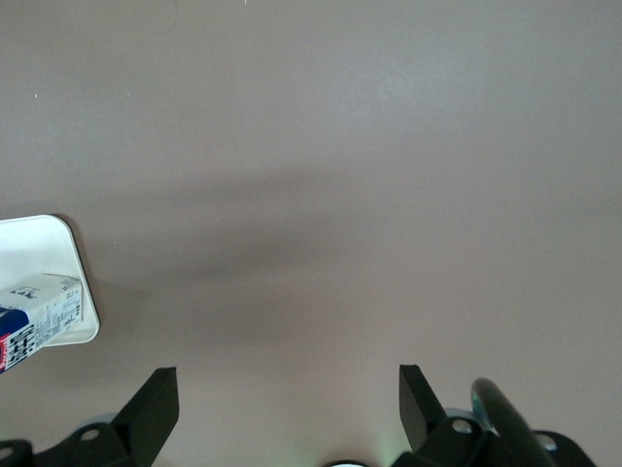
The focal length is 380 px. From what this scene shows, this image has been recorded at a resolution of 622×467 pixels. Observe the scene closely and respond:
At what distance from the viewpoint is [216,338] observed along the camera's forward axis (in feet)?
2.018

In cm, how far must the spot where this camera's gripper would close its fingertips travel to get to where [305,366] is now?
48.3

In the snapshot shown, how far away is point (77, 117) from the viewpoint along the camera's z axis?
525mm

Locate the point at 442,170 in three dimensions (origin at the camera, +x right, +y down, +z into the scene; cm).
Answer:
(17.9, -8.9, 51.9)

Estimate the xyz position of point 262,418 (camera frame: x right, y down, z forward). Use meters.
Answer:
(-0.089, 0.323, 0.657)

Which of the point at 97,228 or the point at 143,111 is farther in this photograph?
the point at 97,228

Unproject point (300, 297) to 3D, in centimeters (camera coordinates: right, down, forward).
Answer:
(-2.0, 9.6, 58.5)

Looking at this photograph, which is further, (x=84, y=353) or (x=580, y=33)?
(x=84, y=353)

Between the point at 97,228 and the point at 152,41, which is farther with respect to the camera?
the point at 97,228

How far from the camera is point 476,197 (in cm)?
52.7

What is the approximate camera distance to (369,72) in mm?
488

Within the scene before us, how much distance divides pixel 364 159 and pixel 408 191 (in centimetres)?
7.7

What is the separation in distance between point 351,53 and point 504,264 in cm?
36.9

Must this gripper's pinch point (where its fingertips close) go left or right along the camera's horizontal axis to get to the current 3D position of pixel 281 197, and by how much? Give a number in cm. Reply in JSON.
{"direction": "left", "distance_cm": 3.5}

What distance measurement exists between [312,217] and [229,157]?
5.70 inches

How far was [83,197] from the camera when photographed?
0.559 meters

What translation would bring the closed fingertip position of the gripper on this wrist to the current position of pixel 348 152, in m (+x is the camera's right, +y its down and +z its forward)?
(0.059, -0.174, 0.355)

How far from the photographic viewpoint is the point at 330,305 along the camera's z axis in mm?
587

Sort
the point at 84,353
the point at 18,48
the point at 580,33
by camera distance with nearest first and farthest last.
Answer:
the point at 580,33
the point at 18,48
the point at 84,353

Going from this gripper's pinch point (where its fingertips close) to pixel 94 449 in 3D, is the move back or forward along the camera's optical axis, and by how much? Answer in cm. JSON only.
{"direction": "back", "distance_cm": 6.7}

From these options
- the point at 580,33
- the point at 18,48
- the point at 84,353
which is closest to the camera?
the point at 580,33

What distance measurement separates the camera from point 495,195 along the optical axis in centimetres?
52.5

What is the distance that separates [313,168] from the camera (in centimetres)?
52.8

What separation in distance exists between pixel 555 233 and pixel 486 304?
140mm

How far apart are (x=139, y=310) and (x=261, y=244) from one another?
0.778 feet

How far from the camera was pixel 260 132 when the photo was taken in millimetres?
518

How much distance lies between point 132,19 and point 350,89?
0.298 meters
